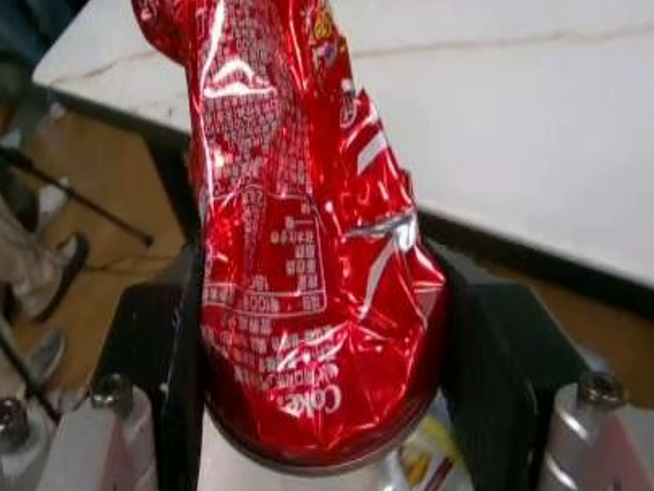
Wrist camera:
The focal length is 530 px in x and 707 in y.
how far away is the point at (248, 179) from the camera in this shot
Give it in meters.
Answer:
It's roughly 0.115 m from the lens.
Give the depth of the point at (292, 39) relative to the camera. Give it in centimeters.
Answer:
The point at (292, 39) sits about 12.1 cm away.
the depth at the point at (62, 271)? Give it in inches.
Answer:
64.9 in from the camera.
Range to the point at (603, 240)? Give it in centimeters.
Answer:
Roughly 24.9 cm.
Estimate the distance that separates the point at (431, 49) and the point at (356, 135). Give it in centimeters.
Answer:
26.1 cm or so.
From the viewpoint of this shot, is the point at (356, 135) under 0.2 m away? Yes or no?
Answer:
Yes.
